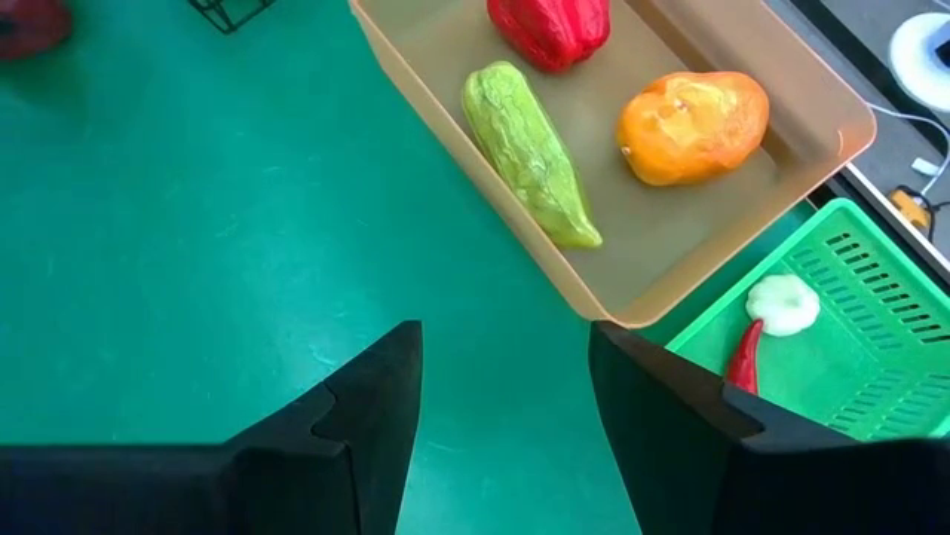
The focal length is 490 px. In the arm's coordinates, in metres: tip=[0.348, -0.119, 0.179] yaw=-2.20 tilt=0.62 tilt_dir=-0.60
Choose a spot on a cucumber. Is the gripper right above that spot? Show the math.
Cucumber: at (520, 141)
Spot straight below the gripper: (496, 376)
Gap right in the picture ≈ 0.012 m
Gap up in the picture ≈ 0.125 m
Picture right, in the arm's axes = (cos(yaw), sin(yaw)) = (cos(-2.20), sin(-2.20)) = (-0.589, -0.808)
Picture up, in the arm's axes = (-sin(yaw), cos(yaw)) = (0.808, -0.589)
Move = gap right · picture right + gap up · picture up = 0.012 · (-0.589, -0.808) + 0.125 · (0.808, -0.589) = (0.094, -0.083) m
New position = tip + move = (0.348, -0.119) + (0.094, -0.083) = (0.442, -0.202) m
Length of the move = √(0.094² + (-0.083)²) = 0.125 m
Lined up (within 0.02 m)? 0.125 ≥ 0.02, so no
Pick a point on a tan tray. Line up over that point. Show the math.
Tan tray: at (674, 229)
Spot straight below the gripper: (496, 376)
Gap right in the picture ≈ 0.112 m
Gap up in the picture ≈ 0.090 m
Picture right, in the arm's axes = (cos(yaw), sin(yaw)) = (cos(-2.20), sin(-2.20)) = (-0.589, -0.808)
Picture up, in the arm's axes = (-sin(yaw), cos(yaw)) = (0.808, -0.589)
Move = gap right · picture right + gap up · picture up = 0.112 · (-0.589, -0.808) + 0.090 · (0.808, -0.589) = (0.007, -0.144) m
New position = tip + move = (0.348, -0.119) + (0.007, -0.144) = (0.355, -0.263) m
Length of the move = √(0.007² + (-0.144)²) = 0.144 m
Lined up before the move (within 0.02 m)? 0.144 ≥ 0.02, so no
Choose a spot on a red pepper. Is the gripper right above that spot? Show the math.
Red pepper: at (555, 30)
Spot straight below the gripper: (496, 376)
Gap right in the picture ≈ 0.034 m
Gap up in the picture ≈ 0.197 m
Picture right, in the arm's axes = (cos(yaw), sin(yaw)) = (cos(-2.20), sin(-2.20)) = (-0.589, -0.808)
Picture up, in the arm's axes = (-sin(yaw), cos(yaw)) = (0.808, -0.589)
Move = gap right · picture right + gap up · picture up = 0.034 · (-0.589, -0.808) + 0.197 · (0.808, -0.589) = (0.139, -0.144) m
New position = tip + move = (0.348, -0.119) + (0.139, -0.144) = (0.487, -0.263) m
Length of the move = √(0.139² + (-0.144)²) = 0.200 m
Lined up (within 0.02 m)? 0.200 ≥ 0.02, so no
